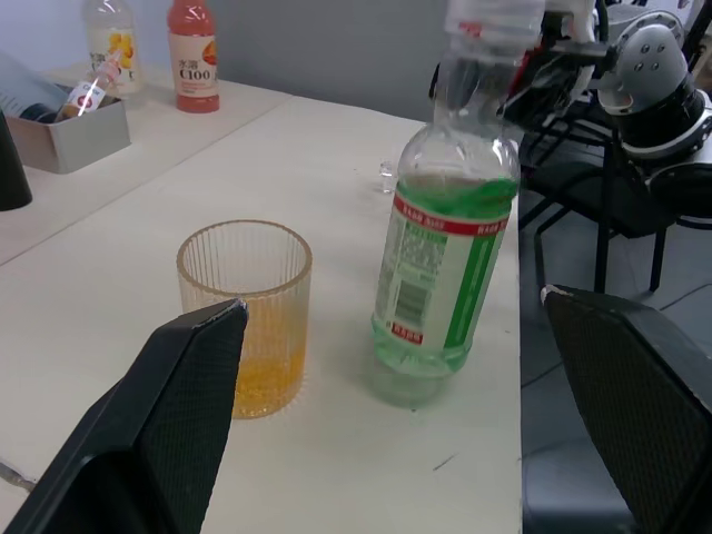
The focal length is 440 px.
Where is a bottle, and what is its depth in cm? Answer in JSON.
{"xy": [194, 52], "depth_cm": 59.9}
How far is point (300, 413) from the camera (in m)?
0.261
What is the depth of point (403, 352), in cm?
25.6
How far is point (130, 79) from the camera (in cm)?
58.9
